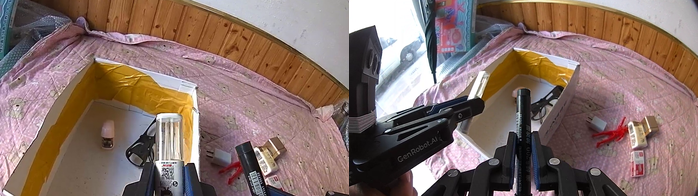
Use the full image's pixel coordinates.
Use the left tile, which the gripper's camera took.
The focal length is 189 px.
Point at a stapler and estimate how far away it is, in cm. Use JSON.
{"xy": [107, 137], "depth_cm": 33.3}
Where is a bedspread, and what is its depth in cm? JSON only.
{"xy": [246, 101], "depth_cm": 62.7}
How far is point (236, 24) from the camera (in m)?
0.602
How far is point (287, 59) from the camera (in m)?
0.658
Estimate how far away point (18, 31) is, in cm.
45.4
